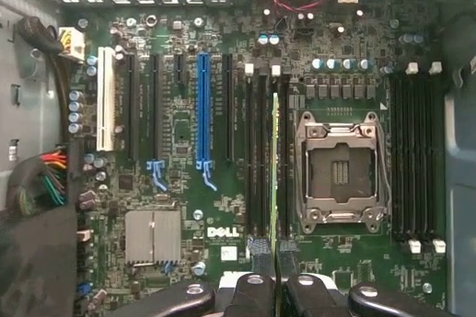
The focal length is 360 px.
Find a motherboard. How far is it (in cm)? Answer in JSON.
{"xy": [233, 126], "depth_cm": 30.6}
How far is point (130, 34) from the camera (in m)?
0.311
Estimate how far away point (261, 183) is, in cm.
30.2
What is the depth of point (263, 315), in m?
0.079
